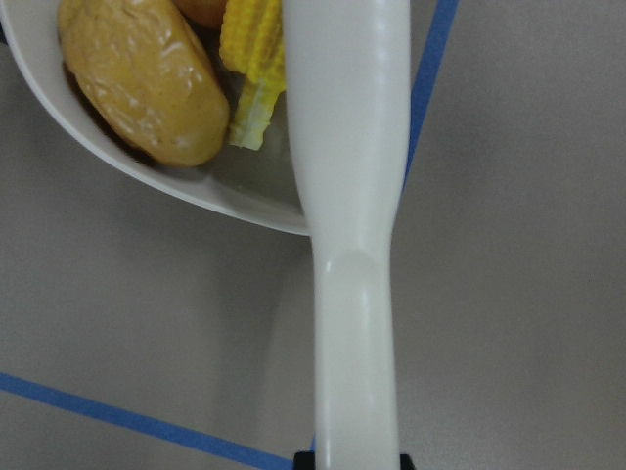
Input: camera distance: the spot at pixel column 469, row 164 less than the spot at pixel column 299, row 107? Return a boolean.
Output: False
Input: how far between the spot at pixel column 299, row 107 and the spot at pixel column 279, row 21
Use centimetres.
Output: 6.7cm
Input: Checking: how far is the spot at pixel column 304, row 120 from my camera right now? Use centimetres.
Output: 13.6cm
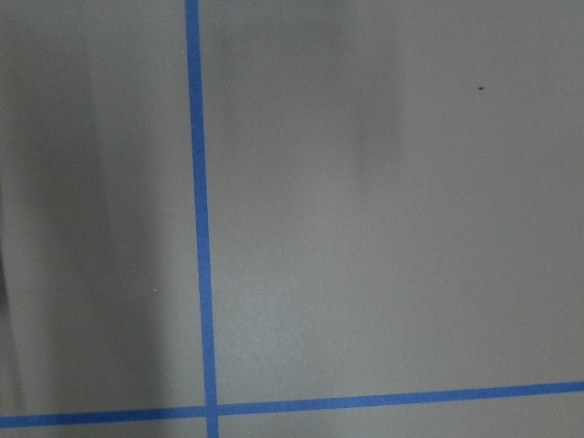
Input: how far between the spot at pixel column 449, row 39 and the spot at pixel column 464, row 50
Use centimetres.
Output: 1.5cm
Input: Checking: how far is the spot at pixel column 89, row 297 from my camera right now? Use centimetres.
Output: 34.2cm
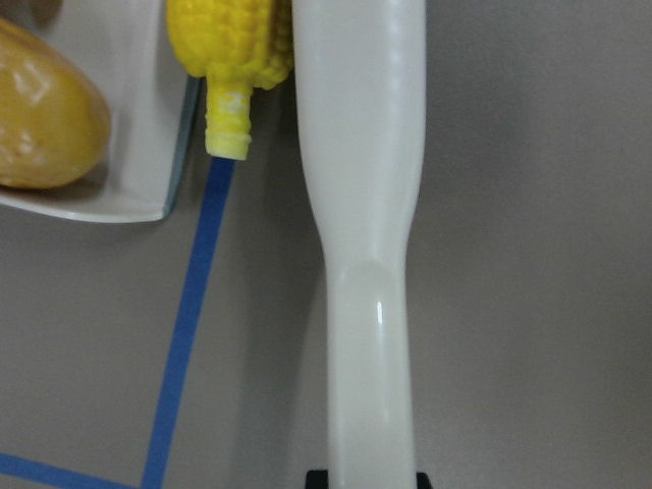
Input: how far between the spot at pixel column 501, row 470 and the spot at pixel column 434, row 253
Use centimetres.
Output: 10.7cm
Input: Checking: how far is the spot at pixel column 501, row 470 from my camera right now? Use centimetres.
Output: 21.9cm
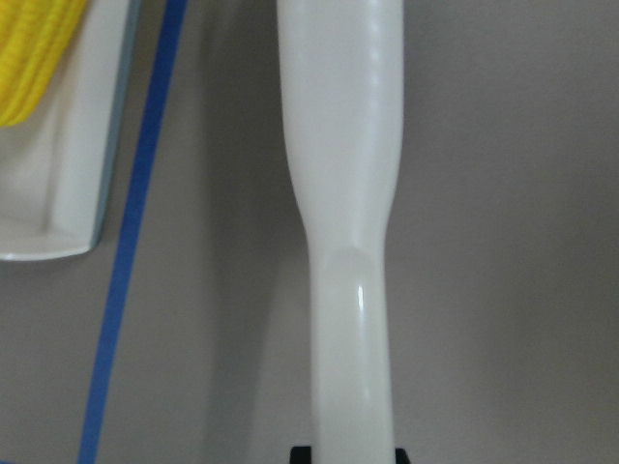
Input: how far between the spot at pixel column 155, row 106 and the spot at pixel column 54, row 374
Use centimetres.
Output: 15.6cm
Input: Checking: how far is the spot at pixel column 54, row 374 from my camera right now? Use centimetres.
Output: 24.5cm
